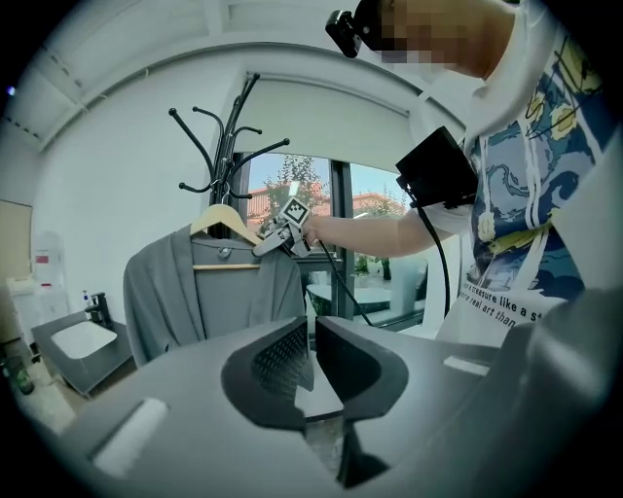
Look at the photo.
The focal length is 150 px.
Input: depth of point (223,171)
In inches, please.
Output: 14 in
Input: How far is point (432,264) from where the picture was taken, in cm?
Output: 97 cm
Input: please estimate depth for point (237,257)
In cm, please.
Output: 35 cm
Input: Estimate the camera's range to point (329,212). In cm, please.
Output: 98 cm
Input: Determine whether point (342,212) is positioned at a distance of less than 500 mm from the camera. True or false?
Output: false
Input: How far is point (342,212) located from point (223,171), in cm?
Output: 73 cm
